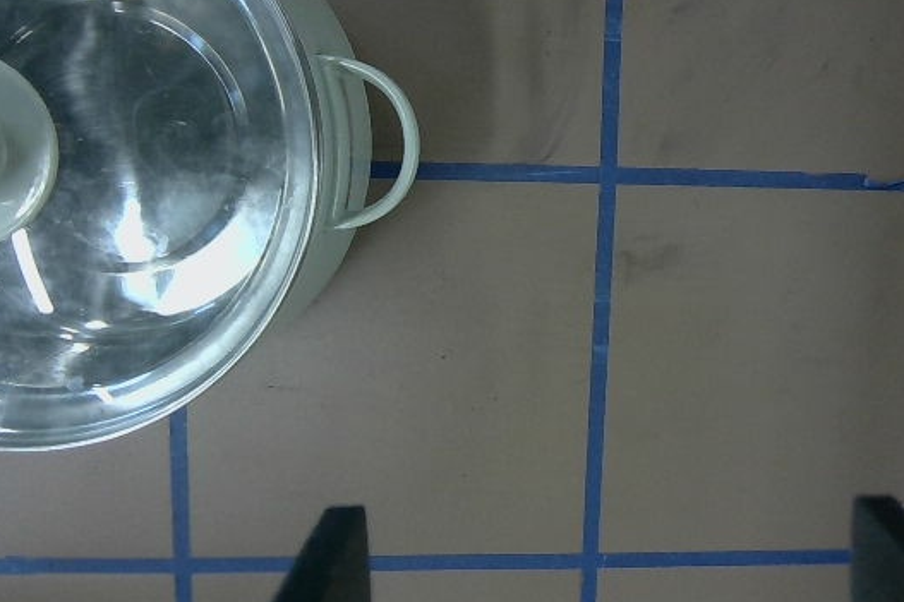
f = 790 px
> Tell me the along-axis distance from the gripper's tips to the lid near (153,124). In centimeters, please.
roughly 20.1 cm
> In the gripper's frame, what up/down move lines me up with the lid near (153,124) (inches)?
3.3 in up
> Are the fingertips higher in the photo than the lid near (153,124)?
no
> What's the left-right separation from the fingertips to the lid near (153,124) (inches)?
7.3 in left
